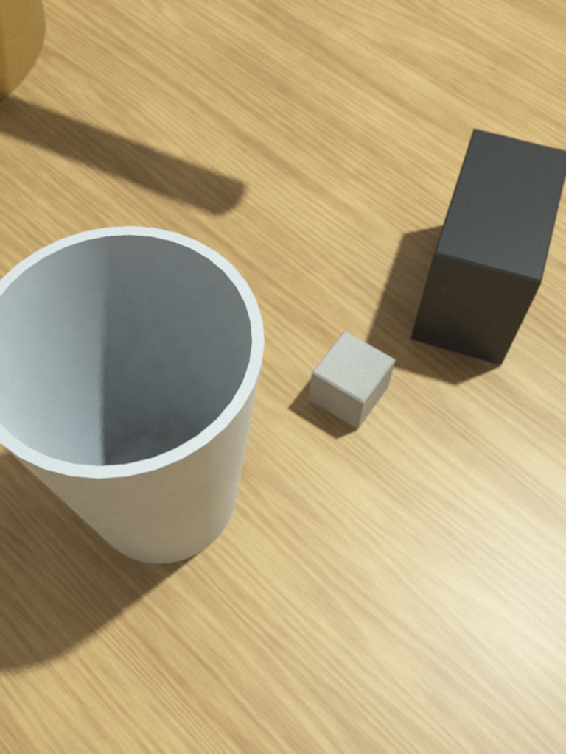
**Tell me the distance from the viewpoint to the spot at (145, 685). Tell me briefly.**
Around 259 mm.

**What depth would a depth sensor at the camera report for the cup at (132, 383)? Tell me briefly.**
Its depth is about 273 mm.

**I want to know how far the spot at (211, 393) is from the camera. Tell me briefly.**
It's 267 mm away.

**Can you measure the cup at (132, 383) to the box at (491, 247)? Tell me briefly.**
That's roughly 133 mm.

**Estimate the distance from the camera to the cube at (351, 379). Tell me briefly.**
Maybe 290 mm.

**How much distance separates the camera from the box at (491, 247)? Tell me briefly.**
That's 278 mm.

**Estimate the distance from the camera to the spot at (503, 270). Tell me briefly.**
About 273 mm from the camera.

